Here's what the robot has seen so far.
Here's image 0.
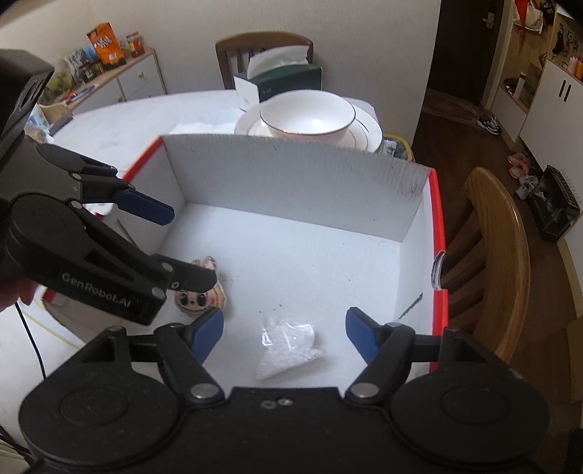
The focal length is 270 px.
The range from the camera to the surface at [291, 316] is 9.8 inches.
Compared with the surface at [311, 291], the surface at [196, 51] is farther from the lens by 28.0 inches.
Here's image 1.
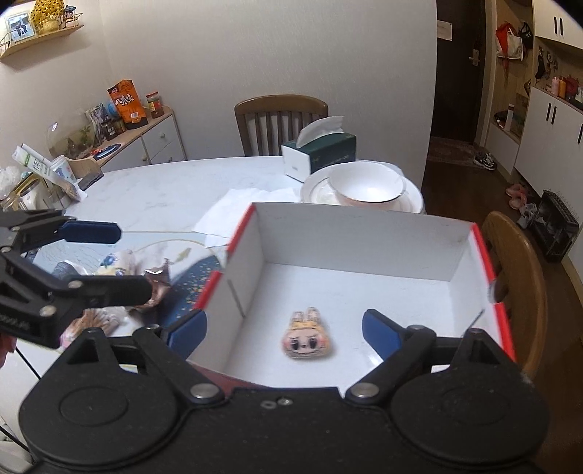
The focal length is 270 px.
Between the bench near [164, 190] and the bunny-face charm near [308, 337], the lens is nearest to the bunny-face charm.
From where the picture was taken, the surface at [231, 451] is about 1.5 inches away.
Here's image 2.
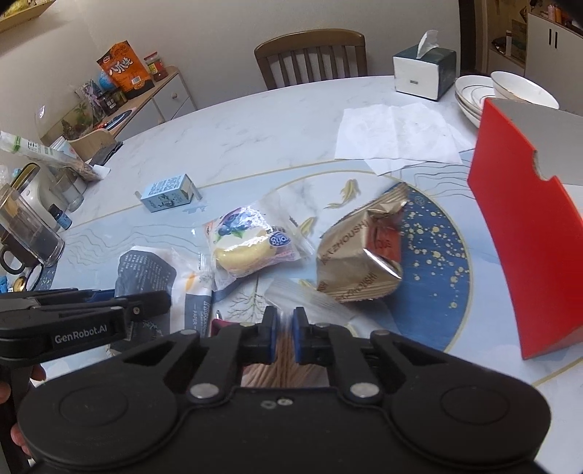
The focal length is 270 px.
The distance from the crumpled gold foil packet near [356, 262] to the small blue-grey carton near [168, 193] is 10.4 inches.
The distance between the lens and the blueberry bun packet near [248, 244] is 8.7 inches.
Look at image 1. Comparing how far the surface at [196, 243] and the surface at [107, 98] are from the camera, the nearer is the surface at [196, 243].
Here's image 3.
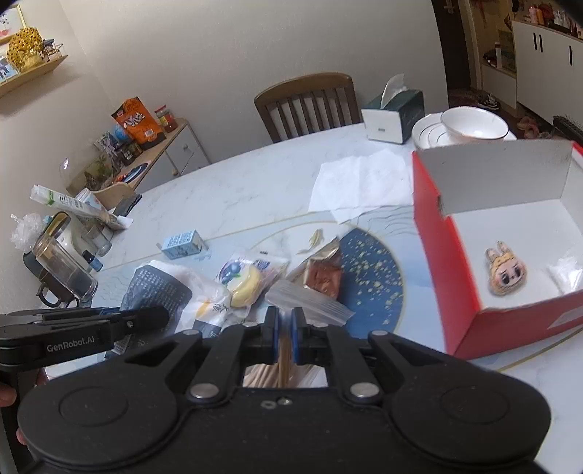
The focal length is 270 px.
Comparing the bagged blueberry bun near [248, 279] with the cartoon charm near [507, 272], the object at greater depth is the bagged blueberry bun.
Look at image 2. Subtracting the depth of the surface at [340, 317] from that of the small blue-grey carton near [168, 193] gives 4.6 inches.
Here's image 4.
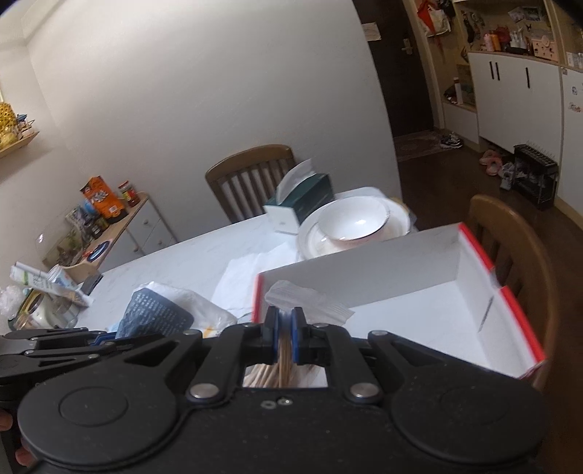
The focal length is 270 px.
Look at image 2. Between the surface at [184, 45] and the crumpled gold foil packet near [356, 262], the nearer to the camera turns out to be the crumpled gold foil packet near [356, 262].
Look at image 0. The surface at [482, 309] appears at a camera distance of 10.7 inches.
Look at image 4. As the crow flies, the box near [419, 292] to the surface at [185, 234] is 53.6 inches.
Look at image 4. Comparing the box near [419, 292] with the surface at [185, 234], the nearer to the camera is the box near [419, 292].
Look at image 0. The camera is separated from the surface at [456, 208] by 16.8 inches.
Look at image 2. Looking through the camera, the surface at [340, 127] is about 14.3 inches away.
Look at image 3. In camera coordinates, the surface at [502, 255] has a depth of 8.9 inches.
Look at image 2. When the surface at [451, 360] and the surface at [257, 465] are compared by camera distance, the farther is the surface at [451, 360].
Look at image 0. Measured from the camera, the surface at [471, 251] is 16.1 inches away.
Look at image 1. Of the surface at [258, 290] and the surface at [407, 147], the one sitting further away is the surface at [407, 147].
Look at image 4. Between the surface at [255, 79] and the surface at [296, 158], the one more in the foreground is the surface at [255, 79].
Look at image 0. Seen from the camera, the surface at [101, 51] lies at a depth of 30.8 inches.
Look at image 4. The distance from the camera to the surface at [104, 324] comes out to 23.0 inches.
